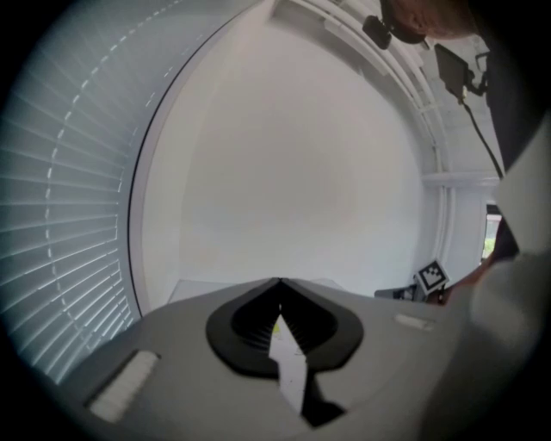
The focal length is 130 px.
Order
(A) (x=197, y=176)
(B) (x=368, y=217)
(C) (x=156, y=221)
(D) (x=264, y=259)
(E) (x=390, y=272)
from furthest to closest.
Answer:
(E) (x=390, y=272)
(B) (x=368, y=217)
(D) (x=264, y=259)
(A) (x=197, y=176)
(C) (x=156, y=221)

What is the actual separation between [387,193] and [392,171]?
184 mm

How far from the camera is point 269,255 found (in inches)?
21.37

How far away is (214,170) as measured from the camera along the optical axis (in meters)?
0.441

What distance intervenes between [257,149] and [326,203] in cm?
39.0

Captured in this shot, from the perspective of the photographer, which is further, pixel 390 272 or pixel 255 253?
pixel 390 272

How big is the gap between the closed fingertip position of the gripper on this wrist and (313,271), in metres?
0.580

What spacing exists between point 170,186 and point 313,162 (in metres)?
0.555

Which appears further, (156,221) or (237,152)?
(237,152)

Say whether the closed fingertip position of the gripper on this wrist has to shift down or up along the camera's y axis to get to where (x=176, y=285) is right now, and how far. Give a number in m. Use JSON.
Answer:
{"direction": "down", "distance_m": 0.212}

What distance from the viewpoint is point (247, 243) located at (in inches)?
20.12

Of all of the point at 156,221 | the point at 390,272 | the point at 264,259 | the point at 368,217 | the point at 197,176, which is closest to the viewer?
the point at 156,221

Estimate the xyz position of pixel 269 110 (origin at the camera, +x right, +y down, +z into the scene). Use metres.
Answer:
(-0.028, -0.466, 0.461)

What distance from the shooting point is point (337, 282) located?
0.677m

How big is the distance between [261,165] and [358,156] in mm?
566

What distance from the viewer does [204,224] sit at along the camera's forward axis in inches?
17.96

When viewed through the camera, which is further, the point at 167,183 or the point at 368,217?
the point at 368,217

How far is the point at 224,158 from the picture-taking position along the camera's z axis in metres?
0.444

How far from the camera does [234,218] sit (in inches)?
19.10

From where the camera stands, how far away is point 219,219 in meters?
0.469

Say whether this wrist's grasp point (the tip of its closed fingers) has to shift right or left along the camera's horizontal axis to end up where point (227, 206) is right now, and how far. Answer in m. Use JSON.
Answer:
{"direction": "left", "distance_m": 0.189}

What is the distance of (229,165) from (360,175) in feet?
2.236

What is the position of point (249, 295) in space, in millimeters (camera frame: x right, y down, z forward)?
(-17, 51, 78)

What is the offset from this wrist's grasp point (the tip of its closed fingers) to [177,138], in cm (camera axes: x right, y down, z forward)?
(-27.8, -27.8, 16.4)

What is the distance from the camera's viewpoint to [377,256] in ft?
2.554

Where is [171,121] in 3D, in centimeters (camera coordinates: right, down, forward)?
(-24.4, -23.2, 21.2)

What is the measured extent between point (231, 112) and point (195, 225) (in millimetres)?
471
